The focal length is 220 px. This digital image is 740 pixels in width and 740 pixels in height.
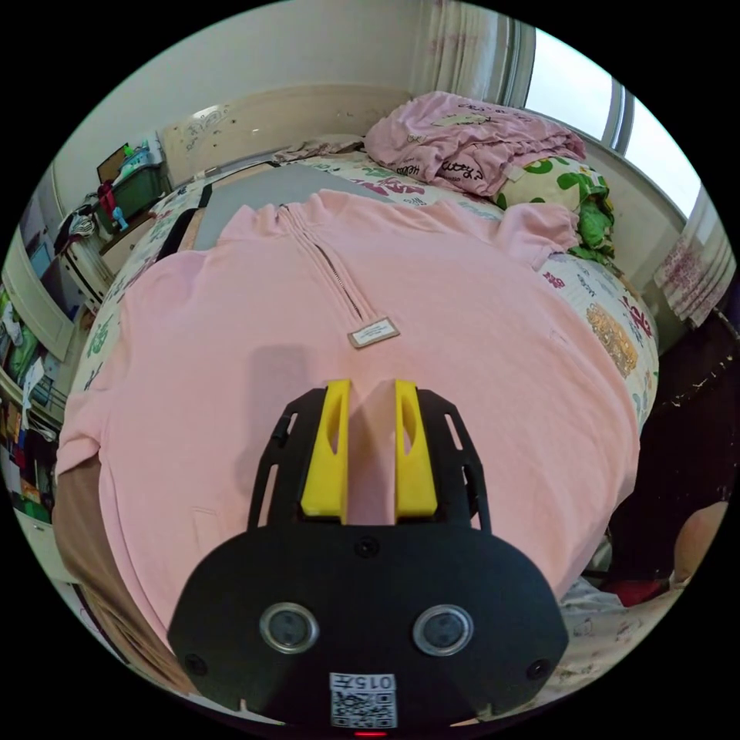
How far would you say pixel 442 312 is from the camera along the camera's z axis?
0.309 metres

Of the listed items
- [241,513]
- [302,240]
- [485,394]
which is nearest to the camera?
[241,513]

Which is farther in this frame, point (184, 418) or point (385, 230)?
point (385, 230)

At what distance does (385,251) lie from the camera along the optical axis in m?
0.380

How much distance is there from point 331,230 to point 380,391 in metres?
0.402

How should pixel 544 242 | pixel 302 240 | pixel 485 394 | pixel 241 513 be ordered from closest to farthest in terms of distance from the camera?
pixel 241 513 → pixel 485 394 → pixel 302 240 → pixel 544 242

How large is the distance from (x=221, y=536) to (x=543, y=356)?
20.17 inches

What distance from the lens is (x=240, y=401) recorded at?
243 millimetres

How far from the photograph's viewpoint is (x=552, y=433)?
237 mm

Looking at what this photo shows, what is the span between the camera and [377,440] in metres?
0.227

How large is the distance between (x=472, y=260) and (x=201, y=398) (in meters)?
0.541

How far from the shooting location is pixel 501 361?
278mm

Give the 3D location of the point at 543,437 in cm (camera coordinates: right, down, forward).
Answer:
(23.3, 8.1, 23.4)

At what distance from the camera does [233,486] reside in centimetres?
19.7

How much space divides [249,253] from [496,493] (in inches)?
24.11

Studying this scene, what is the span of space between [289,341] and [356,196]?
1.623 ft

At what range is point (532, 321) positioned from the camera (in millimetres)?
317

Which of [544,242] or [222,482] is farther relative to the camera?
[544,242]

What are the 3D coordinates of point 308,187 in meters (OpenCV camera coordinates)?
(-0.266, -0.797, 0.673)

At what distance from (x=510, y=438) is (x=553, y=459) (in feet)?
0.279

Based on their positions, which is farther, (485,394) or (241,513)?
(485,394)

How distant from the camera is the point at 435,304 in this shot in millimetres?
316

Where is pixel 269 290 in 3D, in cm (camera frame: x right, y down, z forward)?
(-17.7, -15.1, 33.1)
